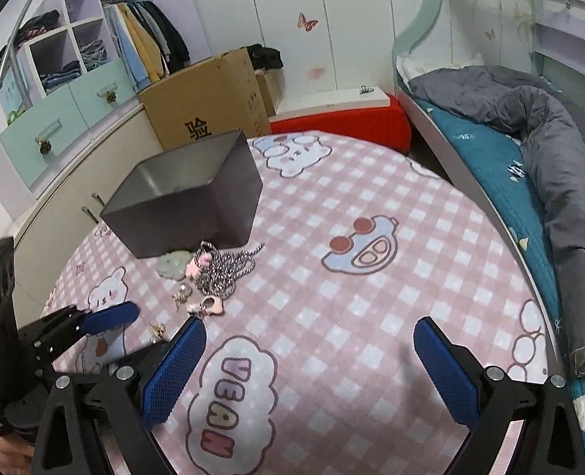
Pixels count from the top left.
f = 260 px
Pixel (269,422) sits 119 mm from the camera.
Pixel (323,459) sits 98 mm from the camera.
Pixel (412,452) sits 88 mm from the camera.
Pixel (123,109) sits 912 mm from the camera.
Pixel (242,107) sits 934 mm from the camera.
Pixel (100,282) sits 241 mm from the camera.
